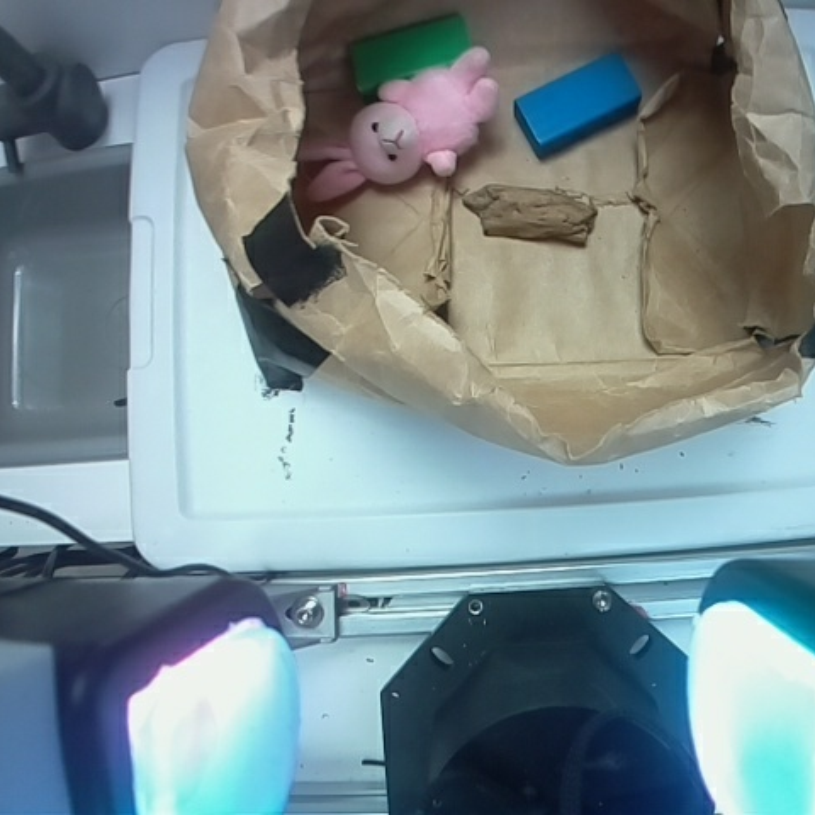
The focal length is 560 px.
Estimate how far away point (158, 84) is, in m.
0.30
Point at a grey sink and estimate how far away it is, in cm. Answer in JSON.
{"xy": [41, 308], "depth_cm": 31.7}
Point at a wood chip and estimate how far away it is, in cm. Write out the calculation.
Position in the image: (530, 213)
Endpoints: (465, 206), (595, 220)
Span in pixels = sqrt((595 - 465)**2 + (220 - 206)**2) = 131 px
True span ~ 6.7 cm
Distance = focal length * true span / span in pixels = 560 * 6.7 / 131 = 28.6 cm
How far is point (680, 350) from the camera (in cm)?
28.1
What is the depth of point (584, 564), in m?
0.28
